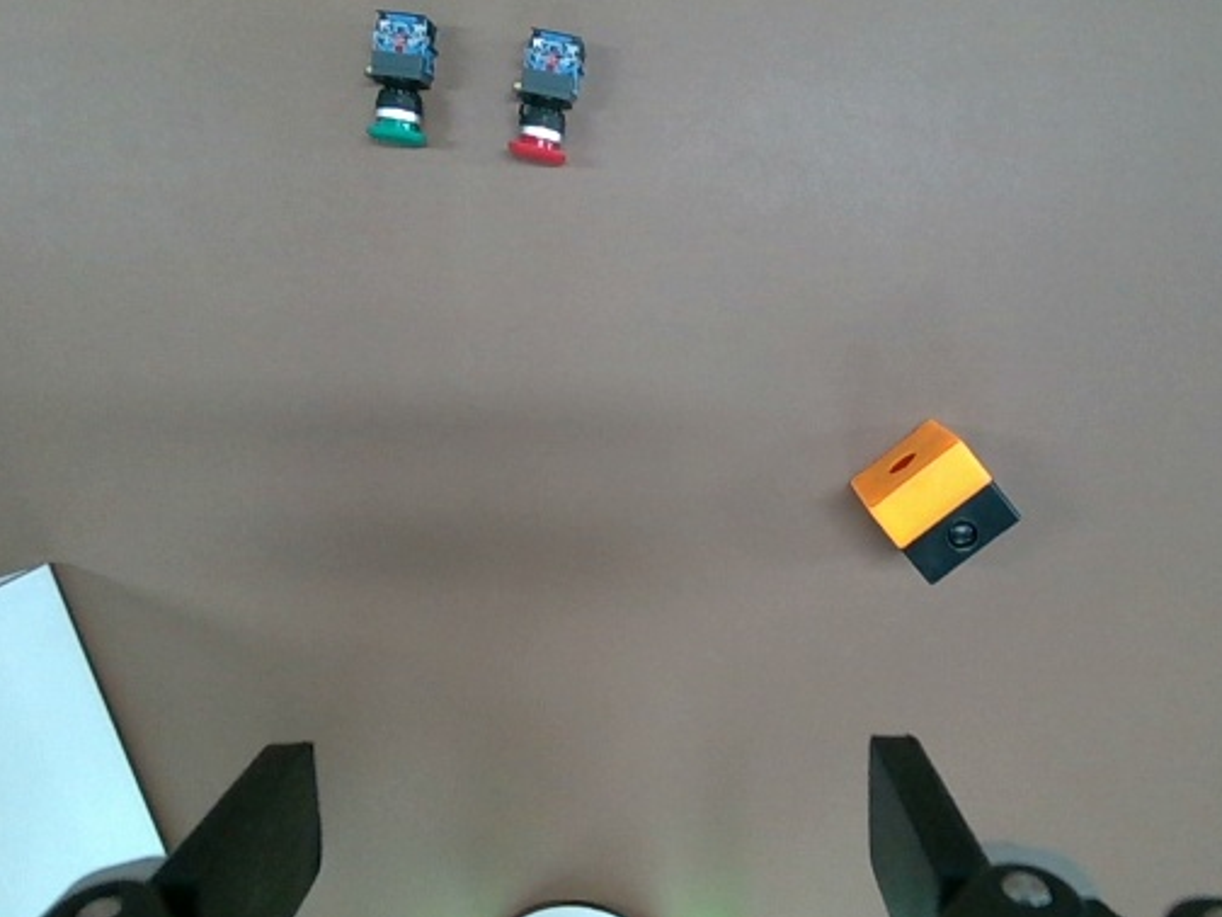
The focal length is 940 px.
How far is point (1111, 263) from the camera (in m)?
0.627
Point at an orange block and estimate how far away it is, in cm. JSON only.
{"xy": [927, 476], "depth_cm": 58.1}
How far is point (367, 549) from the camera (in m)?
0.683
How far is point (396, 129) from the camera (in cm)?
60.2
